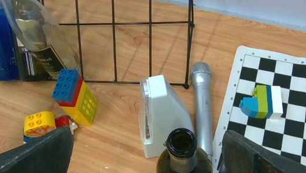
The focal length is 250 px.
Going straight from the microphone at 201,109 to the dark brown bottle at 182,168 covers 27 centimeters.
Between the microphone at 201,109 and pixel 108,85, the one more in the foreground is the microphone at 201,109.
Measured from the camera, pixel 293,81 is 57 centimeters away.
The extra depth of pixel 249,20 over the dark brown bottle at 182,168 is 42 centimeters.
